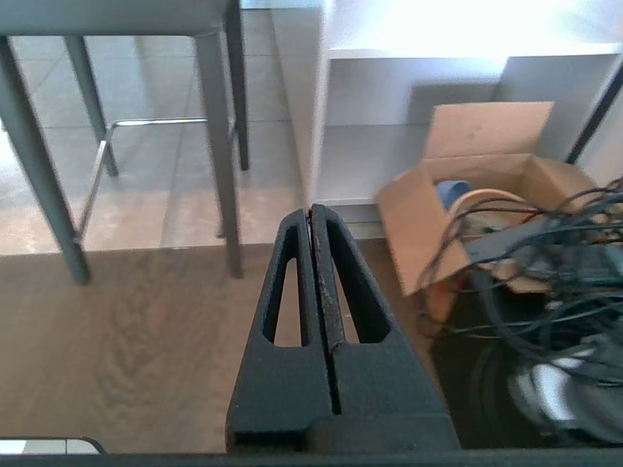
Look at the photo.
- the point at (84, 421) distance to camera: 26.8 in
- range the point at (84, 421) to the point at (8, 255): 19.1 in
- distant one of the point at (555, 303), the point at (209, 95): the point at (209, 95)
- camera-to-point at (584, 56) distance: 34.6 in
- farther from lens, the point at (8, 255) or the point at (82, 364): the point at (8, 255)
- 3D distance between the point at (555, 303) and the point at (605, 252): 4.2 in
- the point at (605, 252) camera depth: 22.9 in
